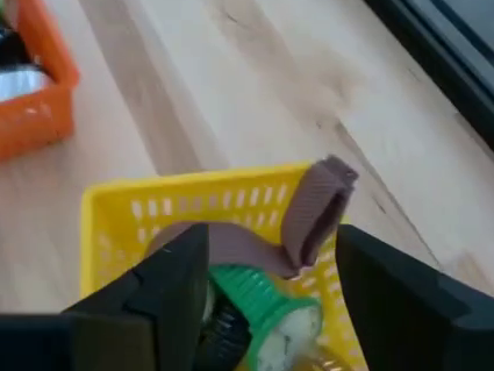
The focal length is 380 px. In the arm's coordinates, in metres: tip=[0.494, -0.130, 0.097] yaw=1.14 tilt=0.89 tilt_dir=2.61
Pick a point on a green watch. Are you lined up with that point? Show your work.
Green watch: pixel (285, 318)
Going straight down, the gripper lands at: (244, 292)
Offset right in the image ~ 0.018 m
Offset up in the image ~ -0.009 m
Image right, in the arm's axes = (cos(yaw), sin(yaw)) = (cos(1.14), sin(1.14)) = (0.418, 0.909)
Image up, in the arm's axes = (-sin(yaw), cos(yaw)) = (-0.909, 0.418)
Move = offset right * image right + offset up * image up = 0.018 * (0.418, 0.909) + (-0.009) * (-0.909, 0.418) = (0.016, 0.013) m
New position = tip + move = (0.494, -0.130) + (0.016, 0.013) = (0.510, -0.117) m
Distance to move = sqrt(0.016**2 + 0.013**2) = 0.021 m
Lined up (within 0.02 m)? 0.021 >= 0.02, so no
